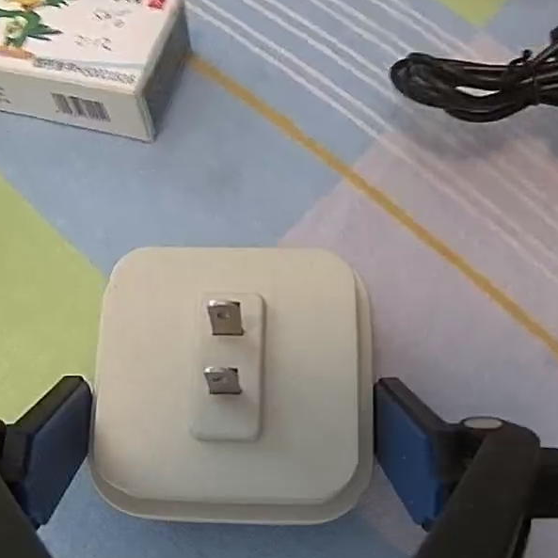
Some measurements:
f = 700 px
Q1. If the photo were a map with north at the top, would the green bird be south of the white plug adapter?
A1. no

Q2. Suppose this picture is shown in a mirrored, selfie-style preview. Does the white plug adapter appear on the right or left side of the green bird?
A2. left

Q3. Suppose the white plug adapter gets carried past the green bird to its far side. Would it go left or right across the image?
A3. left

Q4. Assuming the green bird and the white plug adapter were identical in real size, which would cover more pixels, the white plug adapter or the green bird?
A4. the white plug adapter

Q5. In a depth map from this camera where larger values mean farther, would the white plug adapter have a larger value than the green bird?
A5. no

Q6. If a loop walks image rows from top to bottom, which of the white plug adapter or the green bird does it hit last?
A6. the white plug adapter

